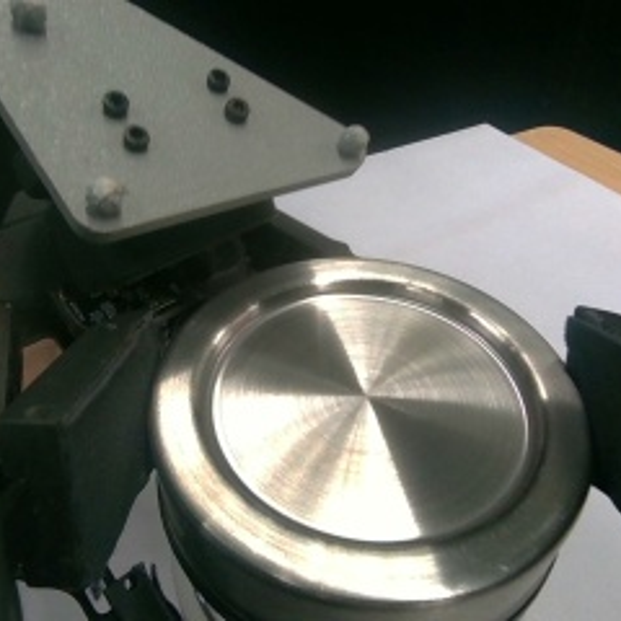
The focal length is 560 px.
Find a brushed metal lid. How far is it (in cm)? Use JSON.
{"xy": [371, 430], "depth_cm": 8.4}
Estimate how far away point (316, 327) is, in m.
0.096
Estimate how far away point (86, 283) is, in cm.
12.9
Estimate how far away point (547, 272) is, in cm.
40.0
